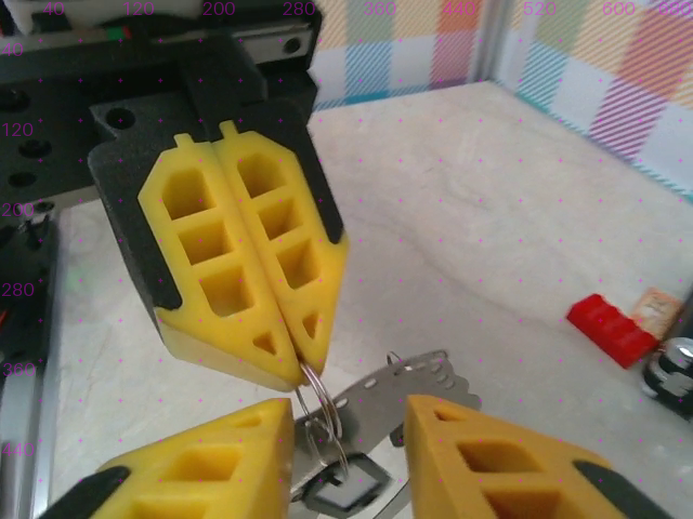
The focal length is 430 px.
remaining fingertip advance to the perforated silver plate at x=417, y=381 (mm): 30
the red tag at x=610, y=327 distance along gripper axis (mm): 231
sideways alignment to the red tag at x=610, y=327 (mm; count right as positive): 227
